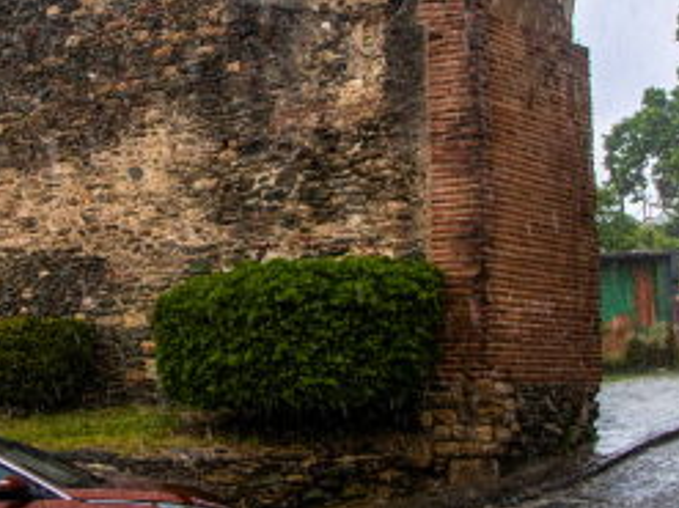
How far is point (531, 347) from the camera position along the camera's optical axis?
37.0 ft

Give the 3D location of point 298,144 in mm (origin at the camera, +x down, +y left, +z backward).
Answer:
(-1130, 432, -11549)

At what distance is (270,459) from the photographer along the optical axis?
32.0 feet

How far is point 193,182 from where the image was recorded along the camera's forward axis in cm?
1201

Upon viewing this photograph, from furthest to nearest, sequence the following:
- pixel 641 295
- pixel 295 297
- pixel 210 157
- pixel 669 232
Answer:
pixel 669 232 → pixel 641 295 → pixel 210 157 → pixel 295 297

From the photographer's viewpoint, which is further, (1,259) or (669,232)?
(669,232)

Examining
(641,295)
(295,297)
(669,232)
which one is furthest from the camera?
(669,232)

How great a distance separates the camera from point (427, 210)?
1093 cm

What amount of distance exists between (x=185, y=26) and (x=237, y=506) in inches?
212

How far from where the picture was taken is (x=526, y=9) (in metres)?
11.9

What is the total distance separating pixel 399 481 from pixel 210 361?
1.98 meters

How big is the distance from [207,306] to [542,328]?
3396mm

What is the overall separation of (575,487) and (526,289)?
194 centimetres

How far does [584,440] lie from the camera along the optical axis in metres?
12.1

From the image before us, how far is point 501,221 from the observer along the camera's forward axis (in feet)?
36.2

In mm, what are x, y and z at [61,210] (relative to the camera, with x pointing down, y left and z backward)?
(-508, 3236, -12806)

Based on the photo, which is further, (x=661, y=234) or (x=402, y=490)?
(x=661, y=234)

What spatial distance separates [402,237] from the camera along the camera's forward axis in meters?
11.0

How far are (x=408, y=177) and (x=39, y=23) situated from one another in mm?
5151

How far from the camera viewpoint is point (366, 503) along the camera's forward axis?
32.4 ft

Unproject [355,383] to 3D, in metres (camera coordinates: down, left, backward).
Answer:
(1.10, -0.12, -9.77)

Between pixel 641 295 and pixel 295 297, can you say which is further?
pixel 641 295

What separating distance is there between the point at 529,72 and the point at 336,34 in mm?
1990
